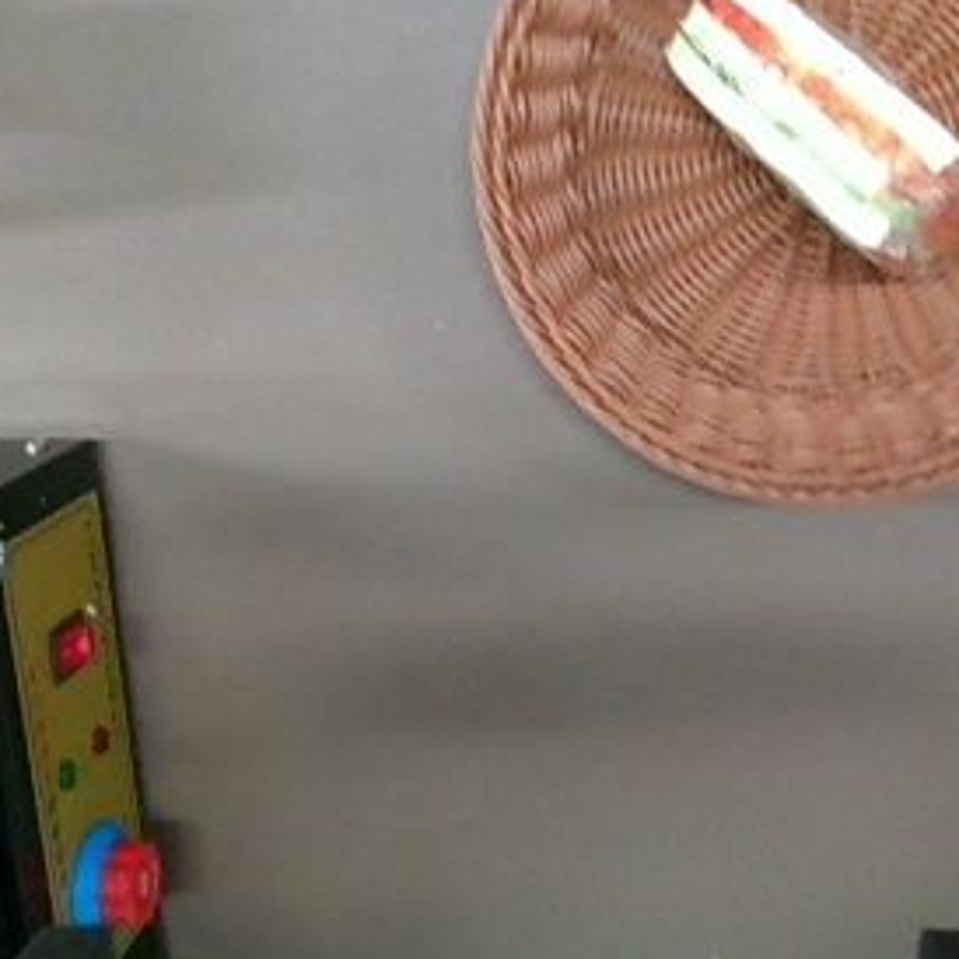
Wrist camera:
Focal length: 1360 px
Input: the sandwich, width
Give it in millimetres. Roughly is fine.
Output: 52 millimeters
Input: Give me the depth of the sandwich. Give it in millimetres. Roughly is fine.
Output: 502 millimeters
